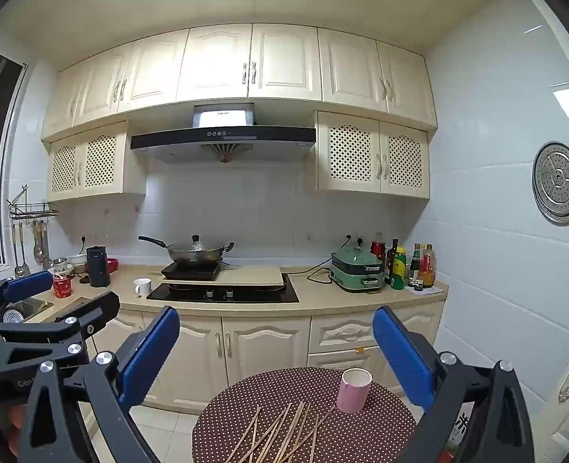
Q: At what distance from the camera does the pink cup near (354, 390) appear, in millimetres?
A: About 471 mm
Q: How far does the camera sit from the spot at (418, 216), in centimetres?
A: About 141.8 cm
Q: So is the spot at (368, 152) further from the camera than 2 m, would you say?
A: No
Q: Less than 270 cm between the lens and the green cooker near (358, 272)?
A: Yes
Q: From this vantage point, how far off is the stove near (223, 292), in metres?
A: About 1.131 m
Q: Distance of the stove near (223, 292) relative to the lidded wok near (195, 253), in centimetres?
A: About 23.9 cm
